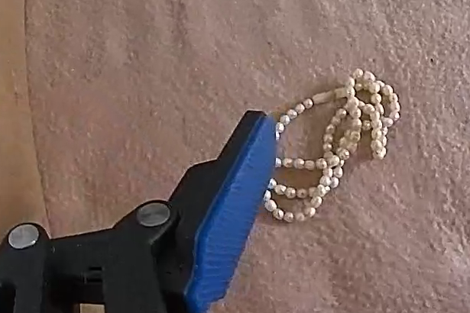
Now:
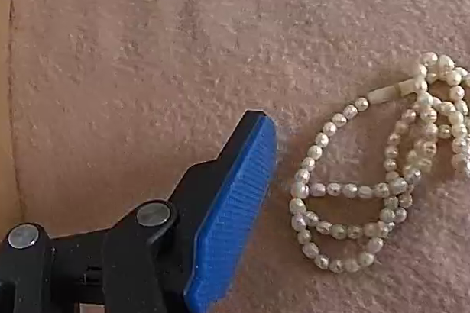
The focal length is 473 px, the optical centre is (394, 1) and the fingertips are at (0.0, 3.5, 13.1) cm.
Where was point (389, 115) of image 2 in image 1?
[327, 112]
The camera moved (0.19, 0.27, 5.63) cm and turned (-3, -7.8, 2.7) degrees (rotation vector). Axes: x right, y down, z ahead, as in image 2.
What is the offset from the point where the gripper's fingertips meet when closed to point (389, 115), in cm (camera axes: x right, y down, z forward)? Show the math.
Same point in image 1: (327, 112)
Lens distortion: small
With the camera's turn undone = (327, 112) rotated by (3, 7.8, -2.7) degrees = (397, 87)
Shift in y = 87 - 115 = -28 px
Pixels from centre = 87 - 1 = 86 px
Depth = (focal length · move down - pixels from centre · move ahead) / shift = (473 · 0.27 - 86 · 5.63) / (-28) = (127.71 - 484.18) / (-28) = -356.47 / (-28) = 12.7 cm
Right of the camera = (x - centre x) · depth / focal length = (389 - 394) · 12.7 / 473 = -0.1 cm
Down from the camera = (y - centre y) · depth / focal length = (115 - 1) · 12.7 / 473 = 3.1 cm
Offset = (right, down, depth) - fingertips = (-0.1, 3.1, 12.7) - (0.0, 3.5, 13.1) = (-0.1, -0.4, -0.4) cm
Would closing now pinch that exact spot? yes
